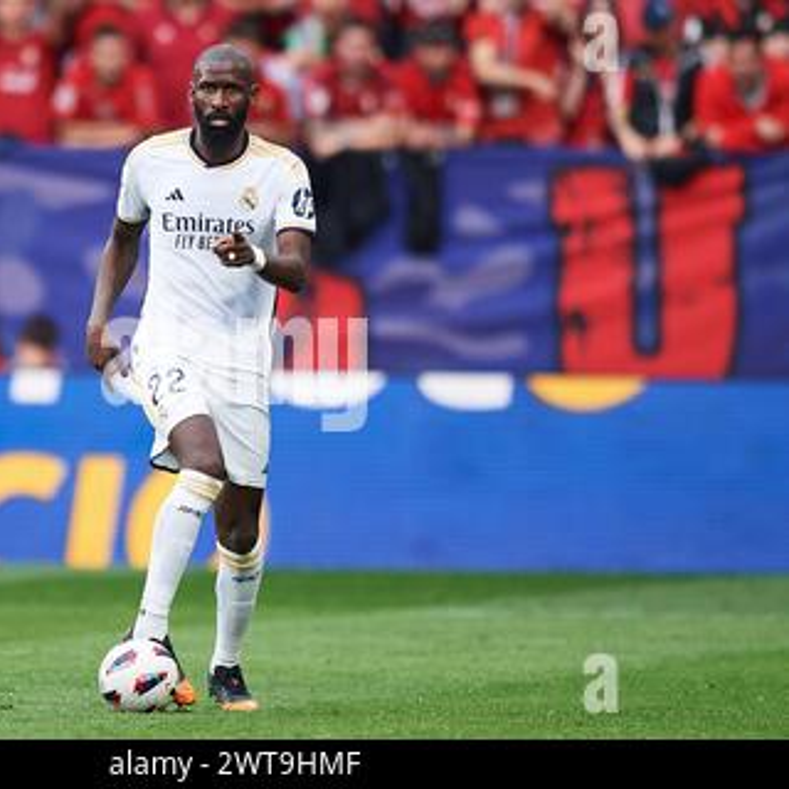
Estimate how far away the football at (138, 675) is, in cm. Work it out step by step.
Edge pixels: (97, 675), (179, 675)
True size ≈ 32.3 cm
Apparent size = 179 - 97 = 82 px
Focal length ≈ 2790 px
Depth = focal length * true size / apparent size = 2790 * 32.3 / 82 = 1099.0 cm
